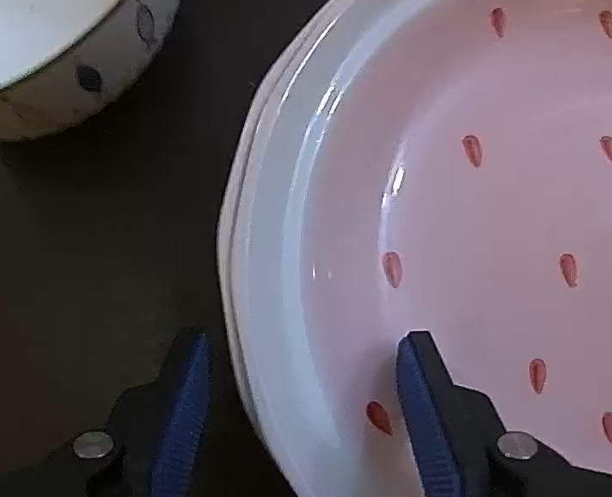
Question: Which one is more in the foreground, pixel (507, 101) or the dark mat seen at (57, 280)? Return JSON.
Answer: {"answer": "pixel (507, 101)"}

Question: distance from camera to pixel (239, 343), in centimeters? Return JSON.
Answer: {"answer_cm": 11.0}

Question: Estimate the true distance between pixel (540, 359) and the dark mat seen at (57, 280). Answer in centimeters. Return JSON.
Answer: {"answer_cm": 14.5}

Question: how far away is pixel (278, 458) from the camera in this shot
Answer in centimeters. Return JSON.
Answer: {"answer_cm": 10.5}

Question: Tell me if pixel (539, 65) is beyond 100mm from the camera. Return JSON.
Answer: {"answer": true}

